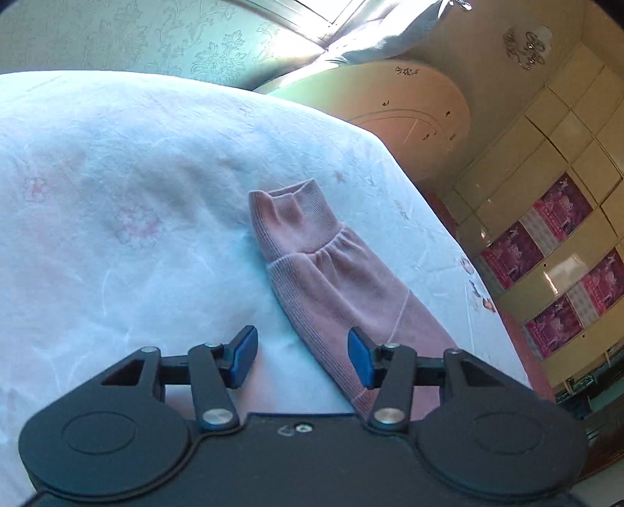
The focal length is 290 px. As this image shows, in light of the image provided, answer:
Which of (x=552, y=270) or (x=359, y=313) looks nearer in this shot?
(x=359, y=313)

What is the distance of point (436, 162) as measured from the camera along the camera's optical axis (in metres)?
1.538

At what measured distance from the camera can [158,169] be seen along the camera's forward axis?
0.163m

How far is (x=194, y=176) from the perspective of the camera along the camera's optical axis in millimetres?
180

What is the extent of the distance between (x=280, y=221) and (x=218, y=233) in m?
0.050

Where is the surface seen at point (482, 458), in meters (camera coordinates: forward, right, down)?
(0.040, 0.036, 0.039)

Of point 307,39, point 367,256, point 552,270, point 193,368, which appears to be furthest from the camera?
point 552,270

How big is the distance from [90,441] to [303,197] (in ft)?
0.747

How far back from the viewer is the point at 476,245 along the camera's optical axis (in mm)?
2149

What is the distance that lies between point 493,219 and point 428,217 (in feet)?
6.923

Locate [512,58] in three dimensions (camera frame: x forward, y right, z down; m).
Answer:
(0.957, 1.130, -1.122)

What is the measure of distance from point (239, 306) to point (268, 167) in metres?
0.130

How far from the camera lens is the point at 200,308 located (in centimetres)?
14.3

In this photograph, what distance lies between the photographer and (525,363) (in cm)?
125.2

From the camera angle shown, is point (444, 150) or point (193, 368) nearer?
point (193, 368)

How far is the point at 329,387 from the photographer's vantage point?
163 mm

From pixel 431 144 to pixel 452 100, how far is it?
0.290 m

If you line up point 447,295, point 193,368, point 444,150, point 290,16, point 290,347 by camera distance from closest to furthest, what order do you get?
1. point 193,368
2. point 290,347
3. point 447,295
4. point 290,16
5. point 444,150

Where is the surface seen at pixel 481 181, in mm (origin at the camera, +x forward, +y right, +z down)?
(2035, 1486, -695)

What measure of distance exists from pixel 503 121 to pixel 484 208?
2.500ft

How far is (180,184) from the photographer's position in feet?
0.560

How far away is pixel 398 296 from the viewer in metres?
0.249

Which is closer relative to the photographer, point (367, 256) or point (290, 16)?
point (367, 256)
